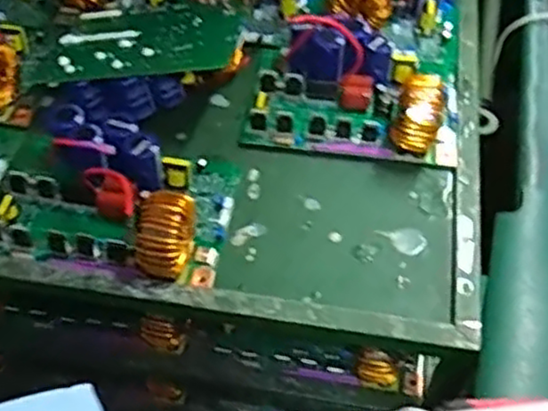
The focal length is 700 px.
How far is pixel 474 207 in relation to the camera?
23.78 inches

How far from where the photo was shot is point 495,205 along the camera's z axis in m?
0.606

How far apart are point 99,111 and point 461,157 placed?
337 millimetres

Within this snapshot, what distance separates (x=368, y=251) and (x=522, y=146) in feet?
0.605

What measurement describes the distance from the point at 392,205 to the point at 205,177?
0.549ft

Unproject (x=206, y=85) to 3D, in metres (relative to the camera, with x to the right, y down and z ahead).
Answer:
(-0.068, -0.121, 0.709)

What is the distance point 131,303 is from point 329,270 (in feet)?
0.530

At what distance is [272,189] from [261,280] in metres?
0.093

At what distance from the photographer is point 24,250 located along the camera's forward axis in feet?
1.874

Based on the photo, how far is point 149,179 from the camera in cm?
60.1

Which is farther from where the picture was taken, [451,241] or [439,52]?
[439,52]

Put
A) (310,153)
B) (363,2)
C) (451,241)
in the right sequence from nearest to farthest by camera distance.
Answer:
(451,241) < (310,153) < (363,2)

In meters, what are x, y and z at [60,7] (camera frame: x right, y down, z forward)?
(-0.235, -0.218, 0.771)

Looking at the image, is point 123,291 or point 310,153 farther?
point 310,153

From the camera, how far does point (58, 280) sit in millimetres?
553

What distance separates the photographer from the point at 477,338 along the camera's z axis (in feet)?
1.731

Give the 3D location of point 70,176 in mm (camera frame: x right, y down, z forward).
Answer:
(-179, -25, 616)

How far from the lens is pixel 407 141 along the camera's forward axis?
25.21 inches

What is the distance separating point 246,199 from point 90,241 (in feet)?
0.461

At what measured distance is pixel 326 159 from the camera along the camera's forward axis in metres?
0.646

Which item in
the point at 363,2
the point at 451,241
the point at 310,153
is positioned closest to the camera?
the point at 451,241

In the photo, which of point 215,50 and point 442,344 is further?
point 215,50

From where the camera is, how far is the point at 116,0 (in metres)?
0.781
